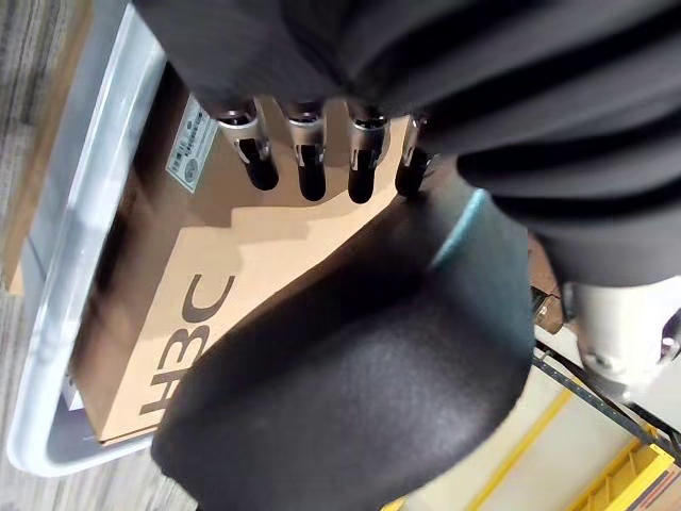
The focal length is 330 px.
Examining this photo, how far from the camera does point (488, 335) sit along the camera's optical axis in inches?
4.18

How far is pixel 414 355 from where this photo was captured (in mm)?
95

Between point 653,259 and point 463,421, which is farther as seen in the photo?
point 463,421

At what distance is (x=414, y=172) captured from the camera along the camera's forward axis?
0.128 meters

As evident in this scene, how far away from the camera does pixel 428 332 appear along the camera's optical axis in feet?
0.316

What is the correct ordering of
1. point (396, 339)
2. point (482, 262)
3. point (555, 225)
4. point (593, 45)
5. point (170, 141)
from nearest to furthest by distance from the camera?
point (593, 45), point (555, 225), point (396, 339), point (482, 262), point (170, 141)

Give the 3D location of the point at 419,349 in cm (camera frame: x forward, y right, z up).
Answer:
(9.5, 2.1, -2.2)

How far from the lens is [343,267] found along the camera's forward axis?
0.108 m

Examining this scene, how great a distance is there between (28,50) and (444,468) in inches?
30.12

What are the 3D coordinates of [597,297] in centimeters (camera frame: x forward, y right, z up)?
(9.6, 7.2, -0.7)

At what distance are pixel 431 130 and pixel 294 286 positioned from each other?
64mm

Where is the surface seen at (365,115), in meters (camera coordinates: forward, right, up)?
(0.109, 0.006, 0.052)

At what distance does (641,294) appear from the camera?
0.090m

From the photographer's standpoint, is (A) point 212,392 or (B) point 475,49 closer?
(B) point 475,49

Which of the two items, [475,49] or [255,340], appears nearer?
[475,49]

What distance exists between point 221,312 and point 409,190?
0.253m

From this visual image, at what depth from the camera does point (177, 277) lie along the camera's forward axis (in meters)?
0.284

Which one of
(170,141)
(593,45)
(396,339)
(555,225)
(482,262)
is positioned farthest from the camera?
(170,141)

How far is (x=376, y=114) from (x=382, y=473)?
0.358 ft

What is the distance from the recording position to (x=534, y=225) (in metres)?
0.077

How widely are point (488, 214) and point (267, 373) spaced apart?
9.4 centimetres

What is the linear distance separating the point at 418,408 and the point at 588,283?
0.058 meters

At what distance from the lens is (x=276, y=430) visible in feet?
0.310
